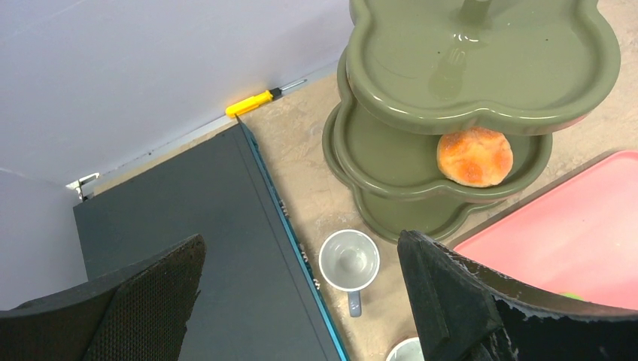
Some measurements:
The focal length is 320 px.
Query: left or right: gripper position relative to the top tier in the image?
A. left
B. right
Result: A
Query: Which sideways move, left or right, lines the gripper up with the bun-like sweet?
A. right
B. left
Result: A
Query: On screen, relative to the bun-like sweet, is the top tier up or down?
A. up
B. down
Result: A
